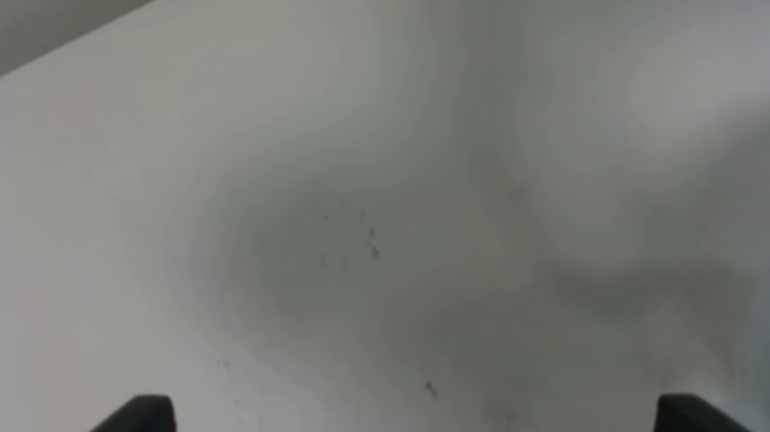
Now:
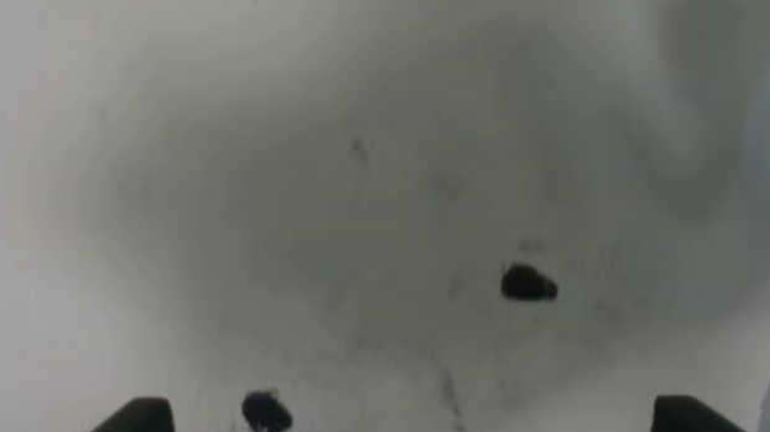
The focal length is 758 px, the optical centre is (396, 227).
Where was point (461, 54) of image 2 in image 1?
[508, 310]
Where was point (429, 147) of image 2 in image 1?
[488, 387]
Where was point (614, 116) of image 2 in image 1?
[636, 357]
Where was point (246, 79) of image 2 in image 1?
[338, 336]
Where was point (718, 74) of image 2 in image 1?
[716, 320]
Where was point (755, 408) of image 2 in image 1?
out of view
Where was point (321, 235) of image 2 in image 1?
out of view
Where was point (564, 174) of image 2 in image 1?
[601, 406]
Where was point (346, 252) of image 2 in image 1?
out of view
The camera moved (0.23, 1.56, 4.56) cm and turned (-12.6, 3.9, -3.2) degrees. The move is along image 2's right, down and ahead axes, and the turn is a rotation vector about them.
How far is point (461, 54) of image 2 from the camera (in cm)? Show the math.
In image 1: (508, 310)
Lens distortion: small
Corrected for the turn = (508, 310) rotated by (12.6, -3.9, 3.2) degrees = (455, 147)
Shift in y = 147 - 54 = 93 px
Pixels from centre = 147 - 227 = -80 px
Depth = (focal length · move down - pixels from centre · move ahead) / shift = (758 · 1.56 - (-80) · 4.56) / 93 = (1182.48 - (-364.8)) / 93 = 1547.28 / 93 = 16.6 cm
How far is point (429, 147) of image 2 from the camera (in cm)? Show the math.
In image 1: (488, 387)
Lens distortion: small
Corrected for the turn = (488, 387) rotated by (12.6, -3.9, 3.2) degrees = (430, 221)
Shift in y = 221 - 147 = 74 px
Pixels from centre = 221 - 227 = -6 px
Depth = (focal length · move down - pixels from centre · move ahead) / shift = (758 · 1.56 - (-6) · 4.56) / 74 = (1182.48 - (-27.36)) / 74 = 1209.84 / 74 = 16.3 cm
